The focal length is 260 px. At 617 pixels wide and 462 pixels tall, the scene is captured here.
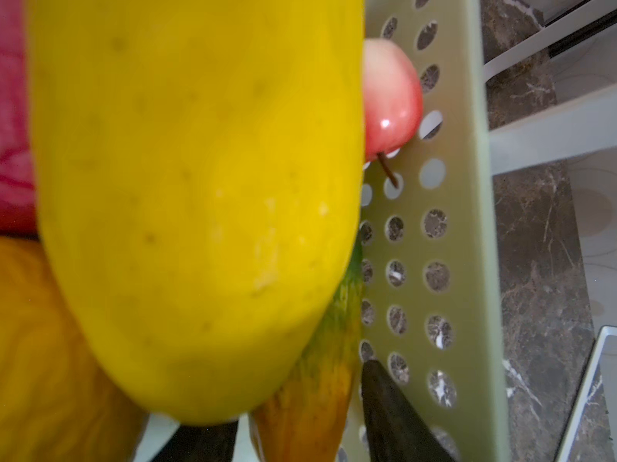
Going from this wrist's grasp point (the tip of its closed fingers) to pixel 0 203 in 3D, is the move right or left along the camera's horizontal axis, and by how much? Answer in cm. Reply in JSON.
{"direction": "left", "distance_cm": 5.5}

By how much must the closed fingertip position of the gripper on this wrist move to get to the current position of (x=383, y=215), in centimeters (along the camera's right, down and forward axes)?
(3.1, -5.5, 0.2)

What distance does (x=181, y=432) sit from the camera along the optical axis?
2.46 inches

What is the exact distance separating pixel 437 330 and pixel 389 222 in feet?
0.116

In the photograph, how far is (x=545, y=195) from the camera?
0.851 feet

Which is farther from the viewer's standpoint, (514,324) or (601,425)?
(601,425)

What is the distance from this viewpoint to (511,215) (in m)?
0.230

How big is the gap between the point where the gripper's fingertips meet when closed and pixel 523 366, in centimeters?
22.5

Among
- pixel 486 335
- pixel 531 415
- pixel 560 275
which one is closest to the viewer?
pixel 486 335

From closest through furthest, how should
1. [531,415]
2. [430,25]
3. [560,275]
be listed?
1. [430,25]
2. [531,415]
3. [560,275]

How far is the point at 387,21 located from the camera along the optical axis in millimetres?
99

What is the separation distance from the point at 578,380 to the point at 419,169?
322 mm

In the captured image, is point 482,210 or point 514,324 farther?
point 514,324

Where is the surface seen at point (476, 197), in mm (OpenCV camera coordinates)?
(45, -8, 70)

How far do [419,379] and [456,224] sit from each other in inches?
1.79

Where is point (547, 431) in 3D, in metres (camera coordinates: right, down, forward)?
(0.203, 0.159, 0.225)

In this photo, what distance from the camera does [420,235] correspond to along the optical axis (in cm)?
8.2

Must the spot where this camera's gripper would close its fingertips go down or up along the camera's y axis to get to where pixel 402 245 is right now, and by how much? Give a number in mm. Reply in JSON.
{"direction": "up", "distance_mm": 45}

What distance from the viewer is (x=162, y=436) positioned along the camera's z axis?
0.098 m

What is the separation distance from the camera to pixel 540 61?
282 mm

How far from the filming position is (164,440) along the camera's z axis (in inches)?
3.88

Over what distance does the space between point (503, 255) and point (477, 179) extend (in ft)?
0.625

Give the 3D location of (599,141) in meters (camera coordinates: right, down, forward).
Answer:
(0.065, -0.019, 0.059)

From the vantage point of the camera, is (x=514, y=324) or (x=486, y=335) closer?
(x=486, y=335)

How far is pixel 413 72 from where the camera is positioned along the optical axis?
80 mm

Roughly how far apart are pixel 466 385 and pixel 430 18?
10.4 cm
